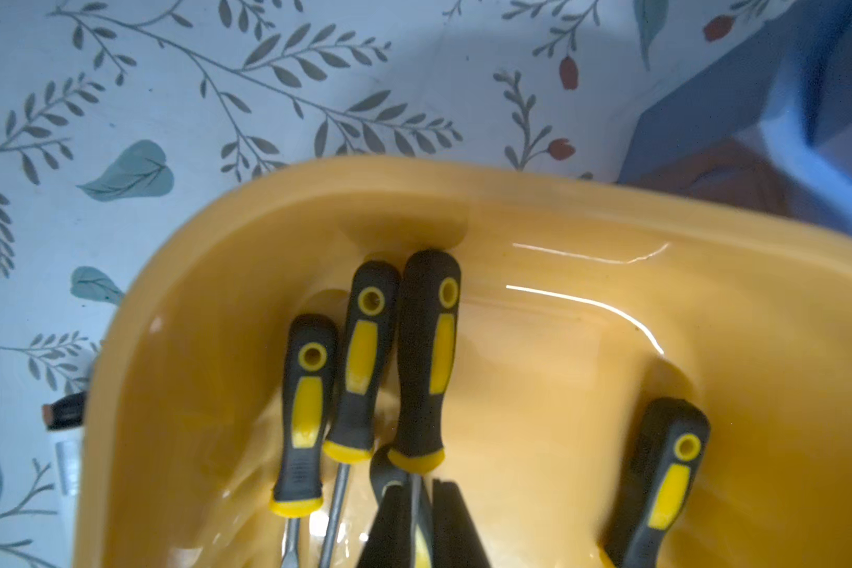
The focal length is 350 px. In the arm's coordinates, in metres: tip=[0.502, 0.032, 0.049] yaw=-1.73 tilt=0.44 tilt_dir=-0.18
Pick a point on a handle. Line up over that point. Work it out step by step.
Handle: at (308, 379)
Where the gripper would land: (417, 485)
Gap right in the picture ≈ -0.033 m
Gap up in the picture ≈ 0.028 m
Picture right, in the arm's axes = (cos(yaw), sin(yaw)) = (cos(-1.73), sin(-1.73)) = (-0.159, -0.987)
Picture up, in the arm's axes = (-sin(yaw), cos(yaw)) = (0.987, -0.159)
Move = gap right · picture right + gap up · picture up = -0.033 · (-0.159, -0.987) + 0.028 · (0.987, -0.159) = (0.033, 0.028) m
Goal = tip + move = (0.502, 0.032) + (0.033, 0.028) = (0.535, 0.060) m
Distance to move = √(0.033² + 0.028²) = 0.043 m
Lined up before the move (within 0.02 m)? 0.043 ≥ 0.02, so no
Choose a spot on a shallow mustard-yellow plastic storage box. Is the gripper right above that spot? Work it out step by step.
Shallow mustard-yellow plastic storage box: at (631, 296)
Where the gripper would land: (417, 485)
Gap right in the picture ≈ 0.070 m
Gap up in the picture ≈ 0.052 m
Picture right, in the arm's axes = (cos(yaw), sin(yaw)) = (cos(-1.73), sin(-1.73)) = (-0.159, -0.987)
Picture up, in the arm's axes = (-sin(yaw), cos(yaw)) = (0.987, -0.159)
Move = gap right · picture right + gap up · picture up = 0.070 · (-0.159, -0.987) + 0.052 · (0.987, -0.159) = (0.040, -0.077) m
Goal = tip + move = (0.502, 0.032) + (0.040, -0.077) = (0.542, -0.045) m
Distance to move = √(0.040² + (-0.077)²) = 0.087 m
Lined up (within 0.02 m)? 0.087 ≥ 0.02, so no
